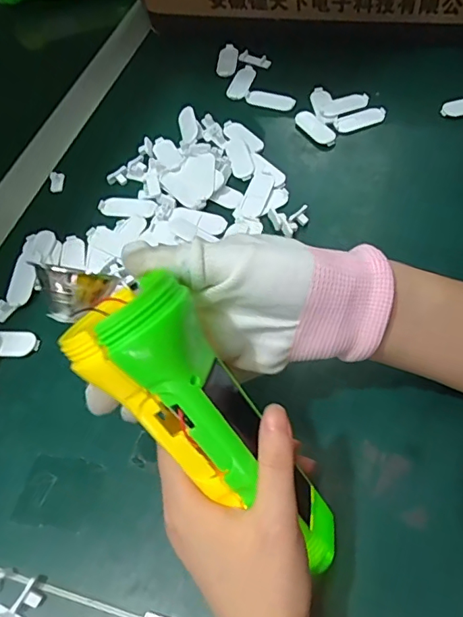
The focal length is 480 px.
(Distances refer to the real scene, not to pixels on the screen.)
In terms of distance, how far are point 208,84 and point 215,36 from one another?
0.085 metres

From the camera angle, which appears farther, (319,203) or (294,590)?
(319,203)

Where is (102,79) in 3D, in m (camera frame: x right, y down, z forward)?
(-0.137, -0.247, 0.557)

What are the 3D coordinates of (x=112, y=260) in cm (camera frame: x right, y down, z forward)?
(-9.1, -3.6, 39.1)

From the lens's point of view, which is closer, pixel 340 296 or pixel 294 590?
pixel 294 590

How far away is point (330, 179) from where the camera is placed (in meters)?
0.414

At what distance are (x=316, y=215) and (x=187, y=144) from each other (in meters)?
0.146

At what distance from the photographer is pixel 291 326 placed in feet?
0.749

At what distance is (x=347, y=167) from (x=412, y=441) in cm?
24.7

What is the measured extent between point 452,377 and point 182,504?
16.2 cm

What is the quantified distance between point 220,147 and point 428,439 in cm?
31.2

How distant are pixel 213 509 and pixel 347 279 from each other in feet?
0.395

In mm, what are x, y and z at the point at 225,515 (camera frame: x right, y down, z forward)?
(-2, 91, 207)

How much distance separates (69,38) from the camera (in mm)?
697

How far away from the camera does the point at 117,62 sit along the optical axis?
0.566 metres

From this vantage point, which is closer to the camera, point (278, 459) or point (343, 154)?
point (278, 459)

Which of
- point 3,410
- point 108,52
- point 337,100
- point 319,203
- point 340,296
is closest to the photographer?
point 340,296

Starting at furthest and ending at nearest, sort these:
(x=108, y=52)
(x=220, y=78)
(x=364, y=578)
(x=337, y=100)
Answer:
(x=108, y=52) > (x=220, y=78) > (x=337, y=100) > (x=364, y=578)

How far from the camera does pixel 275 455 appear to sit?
0.670 feet

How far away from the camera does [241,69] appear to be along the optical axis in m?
0.509

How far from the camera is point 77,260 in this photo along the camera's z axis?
0.402 meters

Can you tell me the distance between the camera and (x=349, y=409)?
0.301m

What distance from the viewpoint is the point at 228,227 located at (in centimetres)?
40.0
